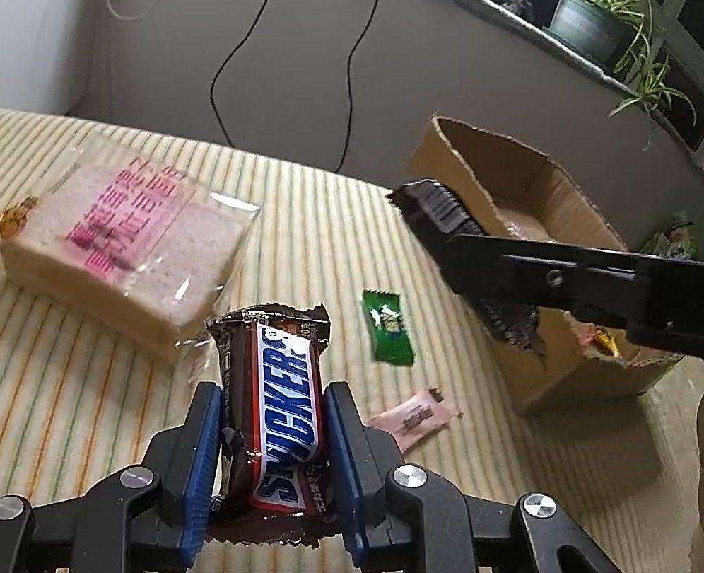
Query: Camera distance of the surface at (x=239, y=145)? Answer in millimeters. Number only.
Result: 626
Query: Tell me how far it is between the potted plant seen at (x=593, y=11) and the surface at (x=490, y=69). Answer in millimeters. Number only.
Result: 263
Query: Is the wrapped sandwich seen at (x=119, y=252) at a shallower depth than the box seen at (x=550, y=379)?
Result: Yes.
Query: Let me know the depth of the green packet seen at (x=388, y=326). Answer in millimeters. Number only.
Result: 242
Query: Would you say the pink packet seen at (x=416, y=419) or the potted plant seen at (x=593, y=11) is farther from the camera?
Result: potted plant
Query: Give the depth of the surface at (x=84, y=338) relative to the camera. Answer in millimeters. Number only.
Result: 166
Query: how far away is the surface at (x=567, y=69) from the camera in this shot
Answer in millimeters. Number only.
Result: 589
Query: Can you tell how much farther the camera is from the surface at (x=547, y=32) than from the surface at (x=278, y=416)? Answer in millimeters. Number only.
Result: 539
